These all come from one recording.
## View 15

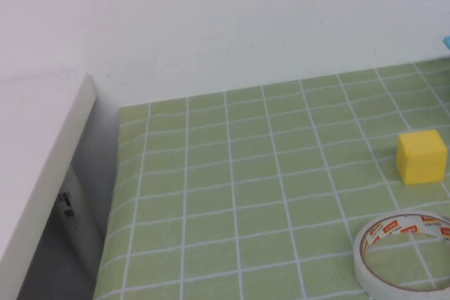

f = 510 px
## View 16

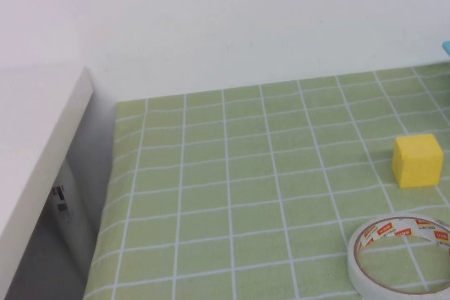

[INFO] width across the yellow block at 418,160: 2.0 inches
